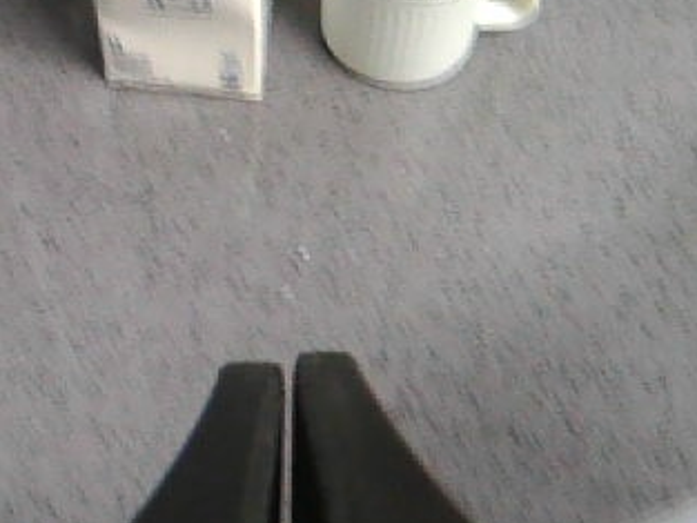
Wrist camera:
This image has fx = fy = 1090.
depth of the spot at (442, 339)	46 centimetres
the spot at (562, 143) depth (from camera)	51 centimetres
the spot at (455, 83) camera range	53 centimetres
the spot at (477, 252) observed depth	48 centimetres
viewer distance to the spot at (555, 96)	53 centimetres
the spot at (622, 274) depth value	48 centimetres
